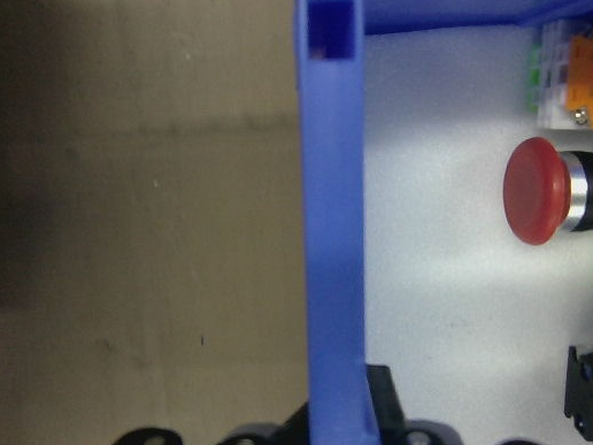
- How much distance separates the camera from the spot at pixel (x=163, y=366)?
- About 0.348 meters from the camera.
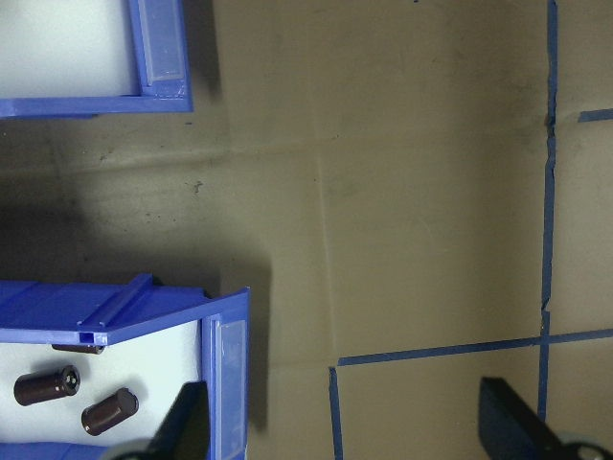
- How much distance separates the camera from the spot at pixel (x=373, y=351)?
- About 0.486 meters from the camera.
